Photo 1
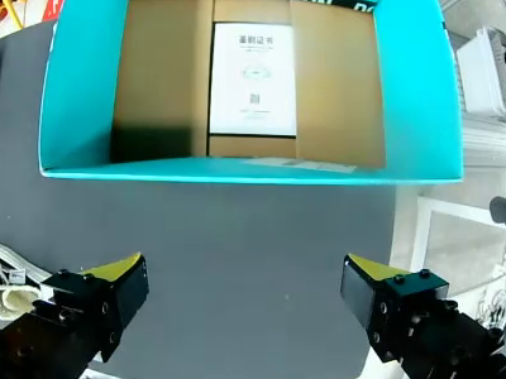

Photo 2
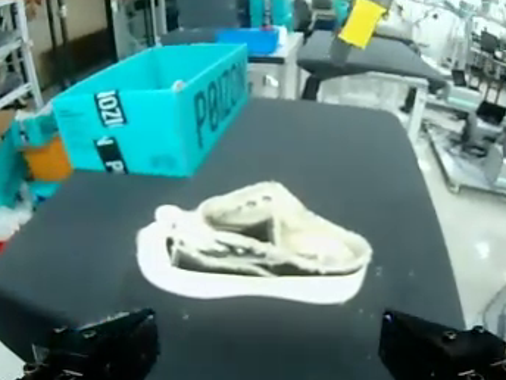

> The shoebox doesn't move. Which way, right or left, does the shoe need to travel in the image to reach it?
left
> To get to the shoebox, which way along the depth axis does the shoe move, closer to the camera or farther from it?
farther
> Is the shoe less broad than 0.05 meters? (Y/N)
N
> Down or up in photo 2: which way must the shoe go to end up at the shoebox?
up
